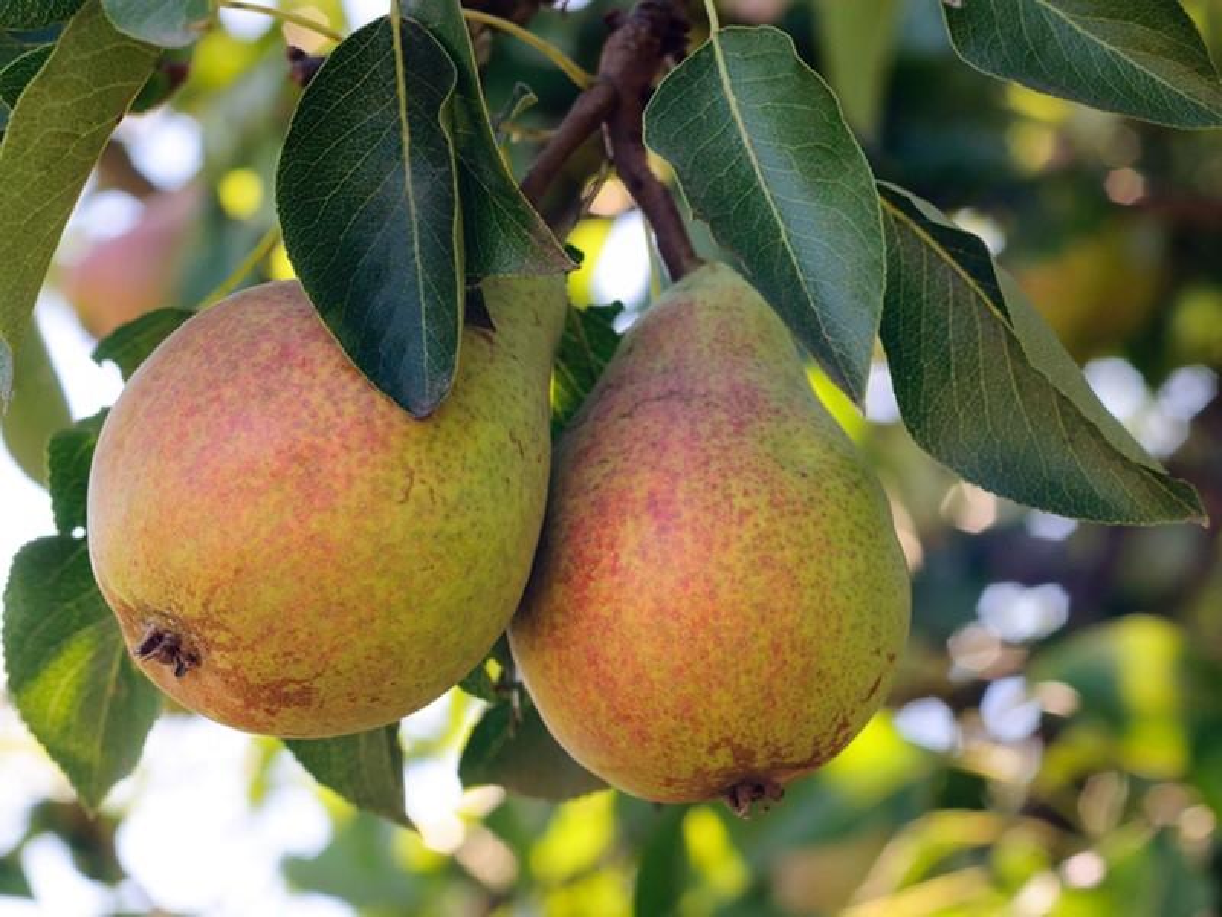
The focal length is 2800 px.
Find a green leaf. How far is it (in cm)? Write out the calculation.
Position in the image: (381, 210)
Opposite edges: (365, 26), (402, 405)
Size in pixels = √((402 − 365)² + (405 − 26)²) = 381 px
True size ≈ 6.5 cm
Distance from the camera = focal length × true size / size in pixels = 2800 × 6.5 / 381 = 47.8 cm
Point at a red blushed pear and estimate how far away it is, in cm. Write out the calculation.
Position in the image: (712, 563)
Opposite edges: (707, 797), (717, 265)
Size in pixels = √((717 − 707)² + (797 − 265)²) = 532 px
True size ≈ 9.4 cm
Distance from the camera = focal length × true size / size in pixels = 2800 × 9.4 / 532 = 49.5 cm
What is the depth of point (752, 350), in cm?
53.7
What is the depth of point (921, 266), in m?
0.53
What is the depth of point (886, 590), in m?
0.50
